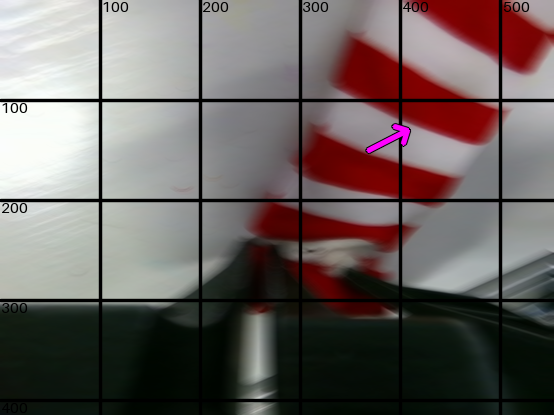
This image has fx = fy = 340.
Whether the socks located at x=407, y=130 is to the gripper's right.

yes

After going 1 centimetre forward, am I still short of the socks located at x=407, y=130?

yes

